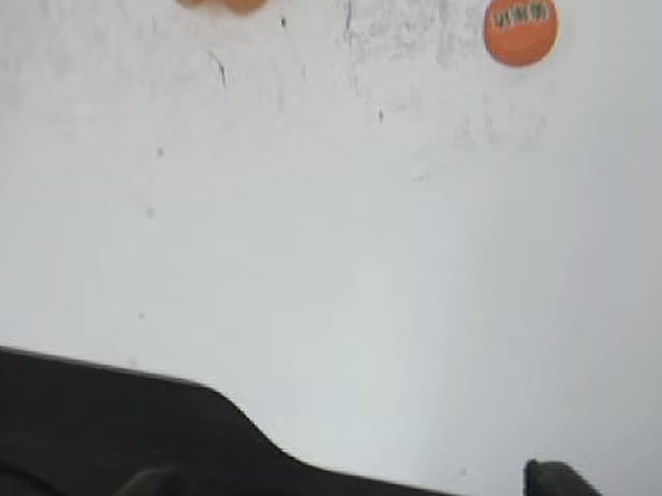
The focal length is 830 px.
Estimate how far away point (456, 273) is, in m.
0.329
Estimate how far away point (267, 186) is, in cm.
34.9
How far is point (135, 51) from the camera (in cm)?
37.1
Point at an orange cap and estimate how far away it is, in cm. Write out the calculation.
Position in the image: (521, 16)
Edge pixels: (485, 26), (557, 26)
Apparent size = 557 − 485 = 72 px
Real size ≈ 2.8 cm
Distance from the camera = focal length × real size / apparent size = 830 × 2.8 / 72 = 32.3 cm
